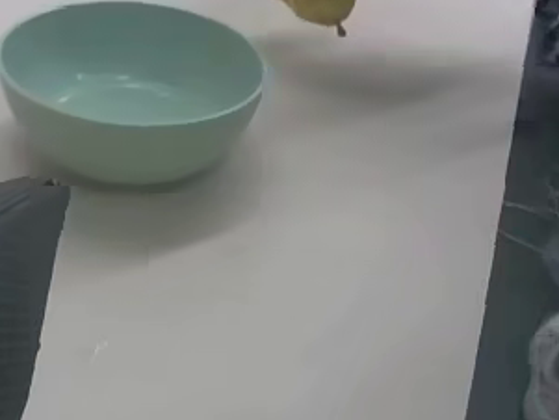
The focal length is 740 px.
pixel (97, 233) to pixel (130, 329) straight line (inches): 2.2
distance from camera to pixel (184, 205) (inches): 13.3
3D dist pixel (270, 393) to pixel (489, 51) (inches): 14.8
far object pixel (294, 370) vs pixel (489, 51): pixel (489, 51)
